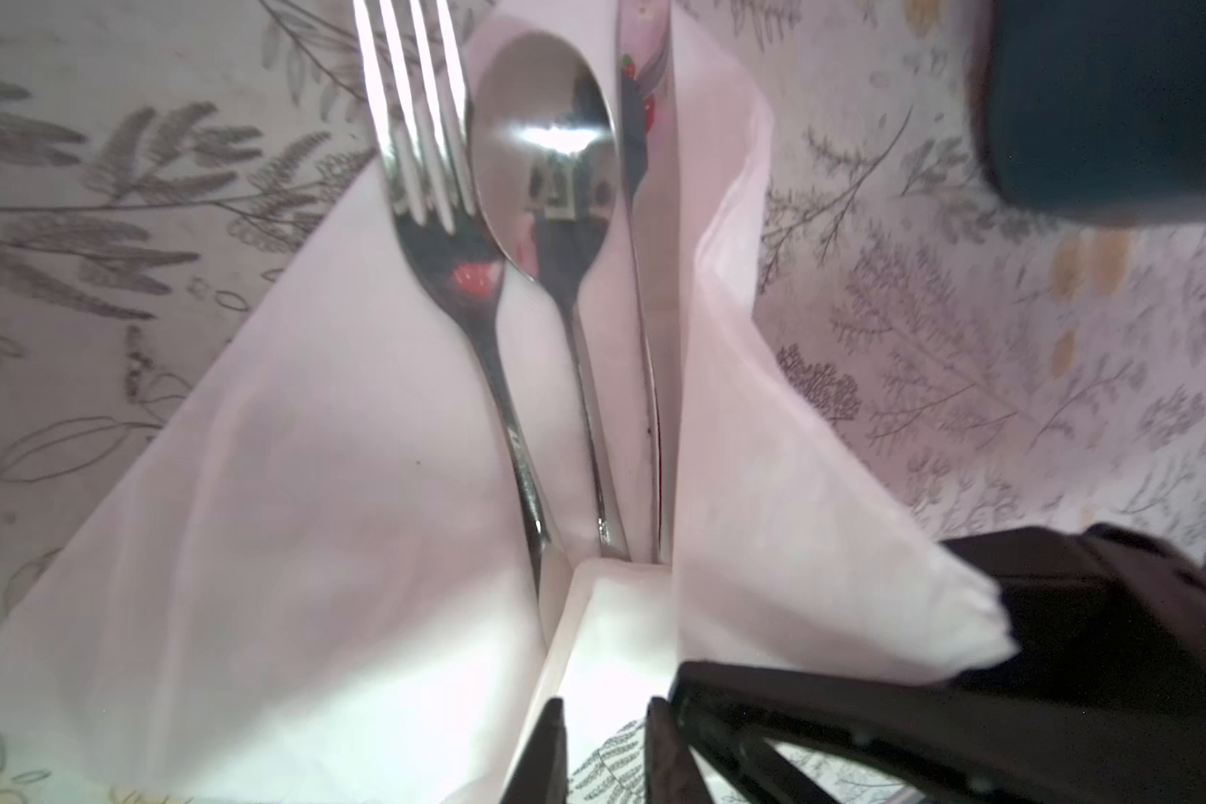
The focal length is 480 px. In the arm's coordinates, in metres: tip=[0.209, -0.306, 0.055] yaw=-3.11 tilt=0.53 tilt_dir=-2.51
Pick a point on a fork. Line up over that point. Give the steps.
Fork: pixel (462, 242)
Spot straight below the gripper: (529, 612)
Gap right in the picture ~ -0.014 m
Gap up in the picture ~ 0.091 m
Picture right, in the arm's axes = (cos(yaw), sin(yaw)) = (cos(-3.11), sin(-3.11)) = (-1.000, -0.032)
Picture up, in the arm's axes = (-sin(yaw), cos(yaw)) = (0.032, -1.000)
Move = gap right * picture right + gap up * picture up = -0.014 * (-1.000, -0.032) + 0.091 * (0.032, -1.000) = (0.017, -0.091) m
Target = tip + move = (0.209, -0.306) + (0.017, -0.091) = (0.226, -0.397) m
Length of the move = sqrt(0.017**2 + (-0.091)**2) = 0.093 m
Lined up before moving (within 0.02 m)? 0.093 >= 0.02, so no
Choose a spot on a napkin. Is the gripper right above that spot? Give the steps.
Napkin: pixel (297, 481)
Spot straight below the gripper: (529, 612)
Gap right in the picture ~ -0.052 m
Gap up in the picture ~ 0.042 m
Picture right, in the arm's axes = (cos(yaw), sin(yaw)) = (cos(-3.11), sin(-3.11)) = (-1.000, -0.032)
Picture up, in the arm's axes = (-sin(yaw), cos(yaw)) = (0.032, -1.000)
Move = gap right * picture right + gap up * picture up = -0.052 * (-1.000, -0.032) + 0.042 * (0.032, -1.000) = (0.053, -0.040) m
Target = tip + move = (0.209, -0.306) + (0.053, -0.040) = (0.262, -0.346) m
Length of the move = sqrt(0.053**2 + (-0.040)**2) = 0.066 m
Lined up (within 0.02 m)? 0.066 >= 0.02, so no
